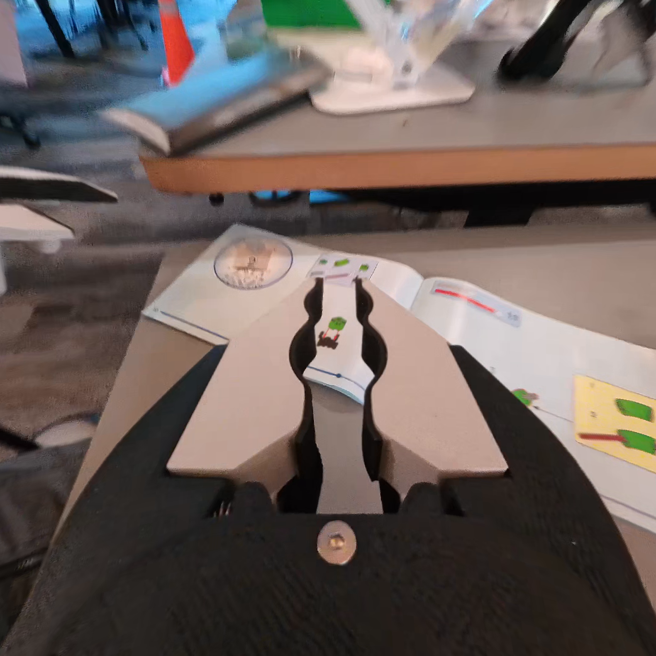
Along the viewing direction, how far away is pixel [63, 496]? Answer: About 291 millimeters.
Estimate the distance from the camera to pixel [396, 23]. Answer: About 285 millimeters.
i need the depth for pixel [159, 650] Answer: About 44 millimeters.
In the actual world, pixel [0, 28] is how far from pixel [63, 496]? Answer: About 3190 millimeters.
Along the viewing direction, how far away is pixel [0, 28]? Answer: About 2025 millimeters.
